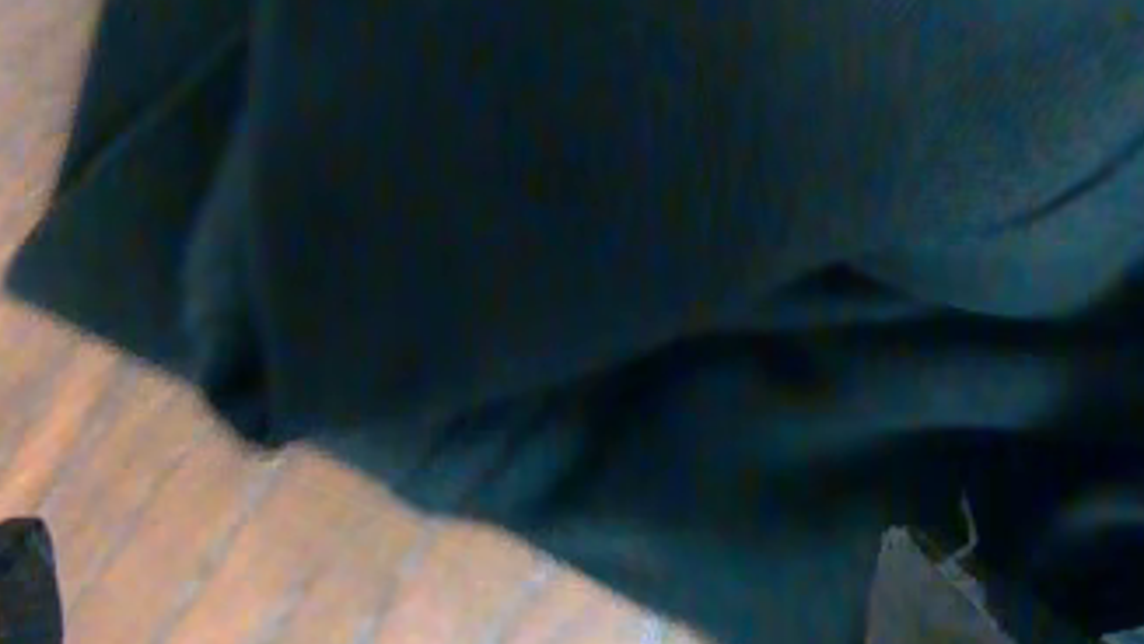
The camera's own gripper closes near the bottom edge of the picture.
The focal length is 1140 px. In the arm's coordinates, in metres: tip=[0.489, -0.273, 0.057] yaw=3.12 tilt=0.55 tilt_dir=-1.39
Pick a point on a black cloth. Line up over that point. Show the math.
Black cloth: pixel (841, 85)
Spot straight below the gripper: (520, 500)
Gap right in the image ≈ 0.043 m
Gap up in the image ≈ 0.055 m
Image right, in the arm's axes = (cos(yaw), sin(yaw)) = (cos(3.12), sin(3.12)) = (-1.000, 0.022)
Image up, in the arm's axes = (-sin(yaw), cos(yaw)) = (-0.022, -1.000)
Move = gap right × image right + gap up × image up = 0.043 × (-1.000, 0.022) + 0.055 × (-0.022, -1.000) = (-0.044, -0.054) m
New position = tip + move = (0.489, -0.273) + (-0.044, -0.054) = (0.445, -0.327) m
Length of the move = √((-0.044)² + (-0.054)²) = 0.070 m
Lined up already (within 0.02 m)? 0.070 ≥ 0.02, so no
